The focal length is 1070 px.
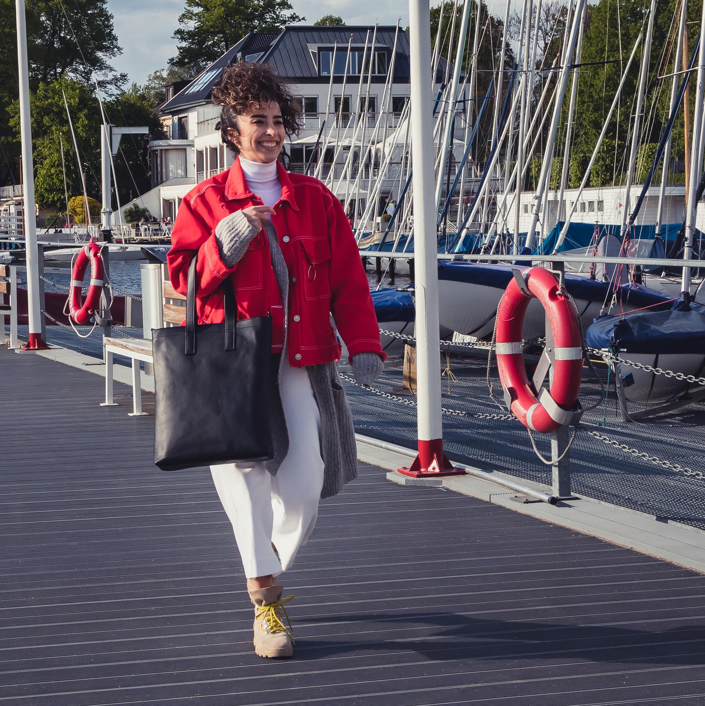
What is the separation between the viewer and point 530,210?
23438 millimetres

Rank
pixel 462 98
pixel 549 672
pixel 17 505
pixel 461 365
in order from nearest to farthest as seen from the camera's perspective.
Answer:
pixel 549 672 < pixel 17 505 < pixel 461 365 < pixel 462 98

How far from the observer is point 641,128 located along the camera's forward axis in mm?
19016

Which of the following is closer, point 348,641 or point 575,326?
point 348,641

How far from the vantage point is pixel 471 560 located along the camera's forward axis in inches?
152

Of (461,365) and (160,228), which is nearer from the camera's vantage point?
(461,365)

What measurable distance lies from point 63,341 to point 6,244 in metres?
22.8

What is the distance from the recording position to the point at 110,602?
347cm

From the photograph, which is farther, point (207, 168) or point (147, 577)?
point (207, 168)

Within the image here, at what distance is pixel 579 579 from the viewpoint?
3.63 meters

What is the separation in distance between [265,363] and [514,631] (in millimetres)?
1092

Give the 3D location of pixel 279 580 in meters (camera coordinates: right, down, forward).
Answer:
(-0.25, 0.77, 3.63)

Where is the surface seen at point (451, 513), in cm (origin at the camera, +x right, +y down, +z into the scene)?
(42, 68, 454)

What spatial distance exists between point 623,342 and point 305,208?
6597 mm

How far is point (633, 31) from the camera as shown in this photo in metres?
32.8

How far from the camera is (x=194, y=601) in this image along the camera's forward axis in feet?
11.4

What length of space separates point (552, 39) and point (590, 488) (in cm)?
1409

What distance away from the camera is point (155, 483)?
5.25 m

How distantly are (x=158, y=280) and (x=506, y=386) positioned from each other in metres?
3.62

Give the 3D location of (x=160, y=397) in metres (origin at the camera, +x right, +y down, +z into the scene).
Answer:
(-0.54, 0.13, 3.00)

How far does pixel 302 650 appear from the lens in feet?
9.98

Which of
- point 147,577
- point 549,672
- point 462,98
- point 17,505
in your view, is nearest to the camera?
point 549,672

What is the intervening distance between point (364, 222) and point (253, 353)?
21.8 metres
